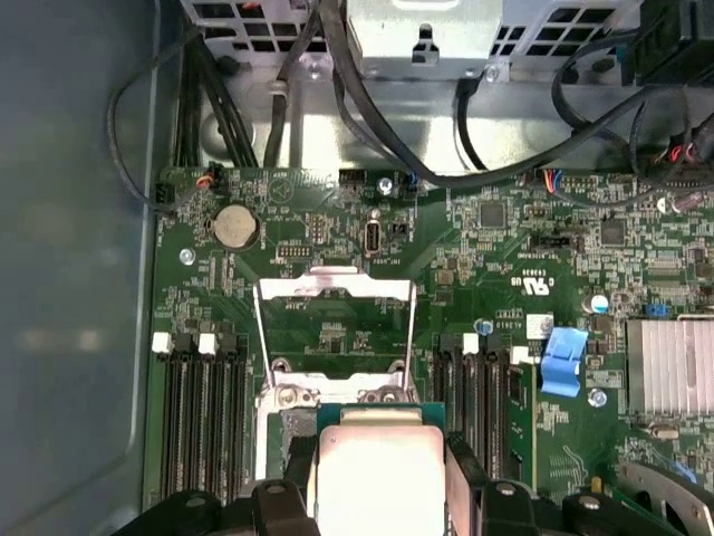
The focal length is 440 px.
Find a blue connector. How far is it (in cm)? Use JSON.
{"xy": [559, 365], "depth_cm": 20.3}
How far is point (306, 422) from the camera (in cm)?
20.1
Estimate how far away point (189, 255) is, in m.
0.211
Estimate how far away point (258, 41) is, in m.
0.218
